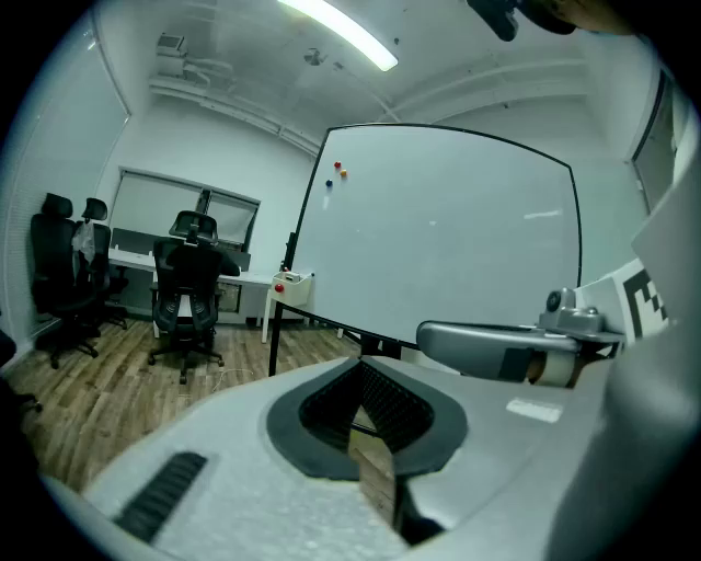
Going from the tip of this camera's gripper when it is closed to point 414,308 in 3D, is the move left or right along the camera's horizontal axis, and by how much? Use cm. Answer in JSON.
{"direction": "right", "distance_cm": 18.9}

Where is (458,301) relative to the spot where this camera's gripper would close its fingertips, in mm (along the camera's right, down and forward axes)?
(325, 20, 369)

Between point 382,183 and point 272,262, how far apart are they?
7.338ft

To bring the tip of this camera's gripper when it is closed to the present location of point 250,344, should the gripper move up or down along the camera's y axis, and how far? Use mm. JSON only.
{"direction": "down", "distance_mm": 706}

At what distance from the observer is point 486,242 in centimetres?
45.1

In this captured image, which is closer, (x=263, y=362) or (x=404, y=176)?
(x=404, y=176)

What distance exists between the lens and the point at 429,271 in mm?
510

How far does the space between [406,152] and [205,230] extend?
1.30 meters

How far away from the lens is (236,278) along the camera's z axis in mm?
1531

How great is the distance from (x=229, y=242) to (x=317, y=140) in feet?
6.55

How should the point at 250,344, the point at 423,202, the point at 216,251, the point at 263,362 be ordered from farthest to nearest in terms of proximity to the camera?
the point at 250,344 → the point at 263,362 → the point at 216,251 → the point at 423,202

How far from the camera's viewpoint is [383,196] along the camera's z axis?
562mm

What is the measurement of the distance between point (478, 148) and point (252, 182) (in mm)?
2562

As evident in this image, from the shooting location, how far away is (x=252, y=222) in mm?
2132

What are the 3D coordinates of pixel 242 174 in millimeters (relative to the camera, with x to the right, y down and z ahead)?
(-1544, -1443, 1804)

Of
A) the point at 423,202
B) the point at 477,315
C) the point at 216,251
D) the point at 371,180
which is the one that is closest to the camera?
the point at 477,315

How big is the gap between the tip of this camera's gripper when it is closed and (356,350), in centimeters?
231.5

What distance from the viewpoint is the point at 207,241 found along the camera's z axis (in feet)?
2.98

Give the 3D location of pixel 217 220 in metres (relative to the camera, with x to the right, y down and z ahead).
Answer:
(-1.944, -0.829, 1.881)

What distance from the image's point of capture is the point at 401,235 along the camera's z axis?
53.9 centimetres

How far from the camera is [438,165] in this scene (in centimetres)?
50.3

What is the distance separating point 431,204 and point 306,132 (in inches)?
99.06

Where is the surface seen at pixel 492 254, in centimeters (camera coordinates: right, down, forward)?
(44.8, -7.9, 44.5)

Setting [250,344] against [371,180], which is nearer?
[371,180]

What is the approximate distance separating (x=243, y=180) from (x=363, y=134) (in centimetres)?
212.5

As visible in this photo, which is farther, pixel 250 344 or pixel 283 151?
pixel 283 151

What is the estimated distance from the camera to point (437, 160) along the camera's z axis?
0.51m
